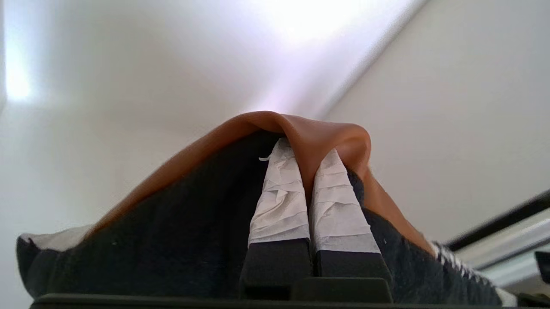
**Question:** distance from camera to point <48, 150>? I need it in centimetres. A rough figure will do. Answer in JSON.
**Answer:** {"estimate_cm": 54}

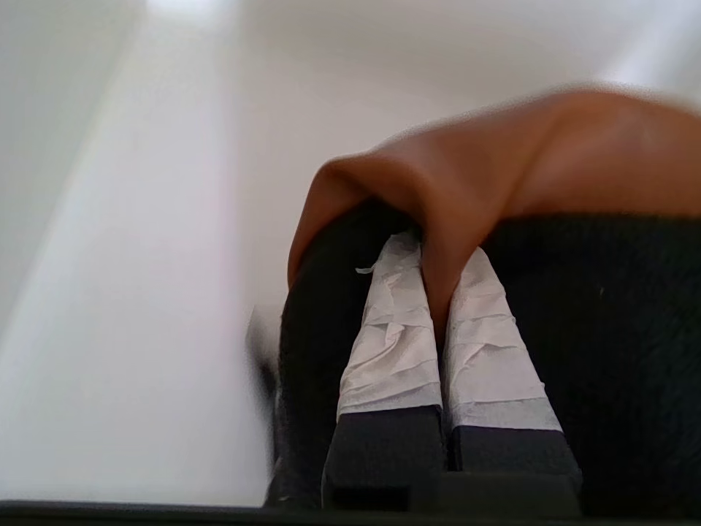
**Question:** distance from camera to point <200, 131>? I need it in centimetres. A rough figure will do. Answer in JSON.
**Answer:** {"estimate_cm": 44}

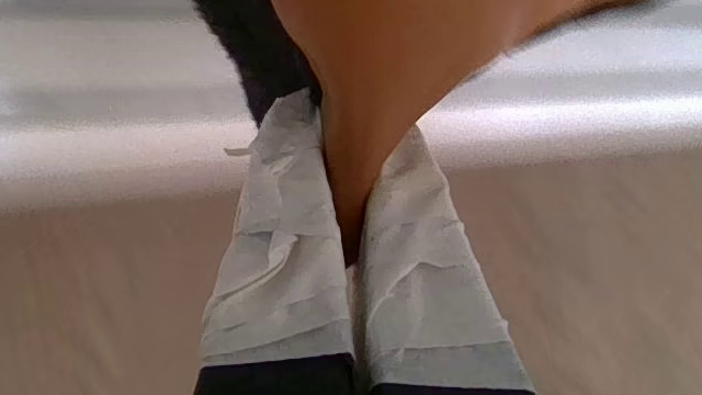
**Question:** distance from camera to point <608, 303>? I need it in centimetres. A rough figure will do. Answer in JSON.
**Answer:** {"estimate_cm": 49}

